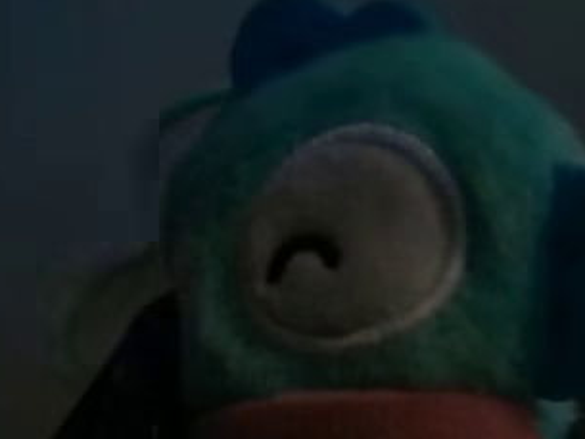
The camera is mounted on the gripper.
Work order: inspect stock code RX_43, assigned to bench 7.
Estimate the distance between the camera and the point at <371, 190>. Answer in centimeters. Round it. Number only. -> 8
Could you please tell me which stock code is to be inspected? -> RX_43
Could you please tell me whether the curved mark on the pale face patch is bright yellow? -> No, it is black.
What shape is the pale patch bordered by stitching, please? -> It is roughly oval.
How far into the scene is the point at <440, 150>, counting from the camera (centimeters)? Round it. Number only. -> 8
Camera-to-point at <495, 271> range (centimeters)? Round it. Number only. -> 7
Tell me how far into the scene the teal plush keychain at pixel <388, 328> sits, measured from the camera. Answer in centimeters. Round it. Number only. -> 7
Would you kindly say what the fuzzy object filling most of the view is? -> It is a plush toy.
